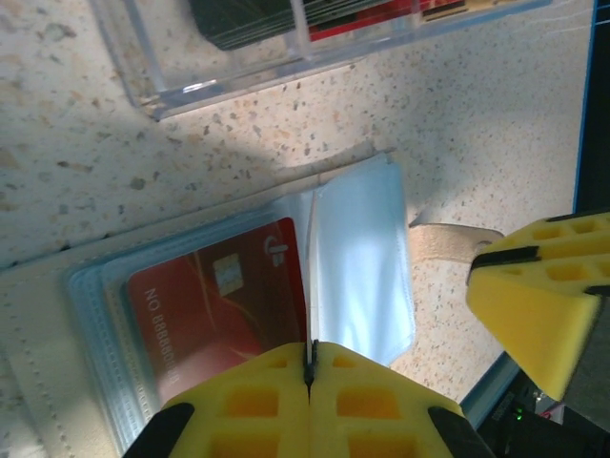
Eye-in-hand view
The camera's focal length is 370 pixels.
The distance from the surface at (502, 207) to the red card seen at (215, 305) is 261 millimetres.
Between the surface at (332, 312) and the red card seen at (215, 305), the object deeper in the scene is the surface at (332, 312).
The nearer to the camera, of the surface at (382, 197) and the surface at (64, 57), is the surface at (64, 57).
Subtracting the depth of the surface at (92, 151) from that of the surface at (581, 439) gives 220 millimetres.
